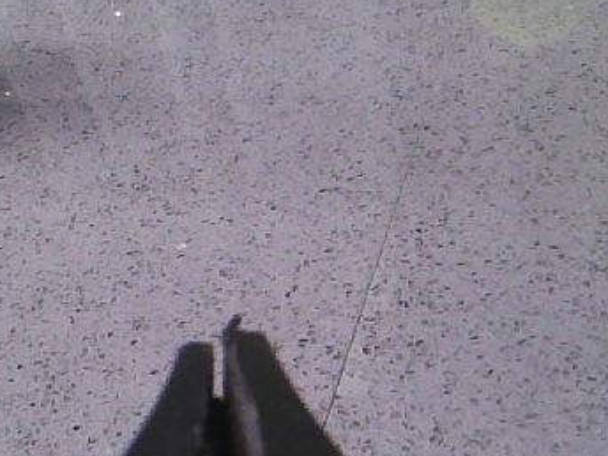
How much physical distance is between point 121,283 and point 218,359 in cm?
7.9

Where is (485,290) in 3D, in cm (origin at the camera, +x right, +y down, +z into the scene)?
(6.4, 2.2, 32.4)

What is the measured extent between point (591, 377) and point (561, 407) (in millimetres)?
16

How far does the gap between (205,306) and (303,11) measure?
0.663 ft

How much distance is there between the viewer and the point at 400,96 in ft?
1.329

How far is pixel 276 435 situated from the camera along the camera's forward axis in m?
0.089

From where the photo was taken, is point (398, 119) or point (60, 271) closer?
point (60, 271)

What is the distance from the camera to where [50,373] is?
0.314 metres

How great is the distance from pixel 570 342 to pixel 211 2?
27.6 cm

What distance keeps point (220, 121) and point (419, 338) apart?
0.150m

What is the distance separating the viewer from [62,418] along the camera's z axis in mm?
301

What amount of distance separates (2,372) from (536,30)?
0.952 feet

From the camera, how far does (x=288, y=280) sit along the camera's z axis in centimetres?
33.5

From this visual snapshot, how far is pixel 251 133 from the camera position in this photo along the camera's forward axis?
396mm

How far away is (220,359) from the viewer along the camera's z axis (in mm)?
281

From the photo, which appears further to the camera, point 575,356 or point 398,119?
point 398,119

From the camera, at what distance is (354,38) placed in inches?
17.33

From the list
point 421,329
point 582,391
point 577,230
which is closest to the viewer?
point 582,391

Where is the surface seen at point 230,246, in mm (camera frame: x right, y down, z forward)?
(-29, 8, 349)

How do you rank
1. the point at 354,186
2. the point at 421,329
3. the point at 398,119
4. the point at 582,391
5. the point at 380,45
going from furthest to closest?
the point at 380,45 → the point at 398,119 → the point at 354,186 → the point at 421,329 → the point at 582,391

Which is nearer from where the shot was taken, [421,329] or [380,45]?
[421,329]

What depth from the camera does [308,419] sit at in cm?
9.3

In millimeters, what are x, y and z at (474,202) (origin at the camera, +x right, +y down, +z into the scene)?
(67, -11, 354)
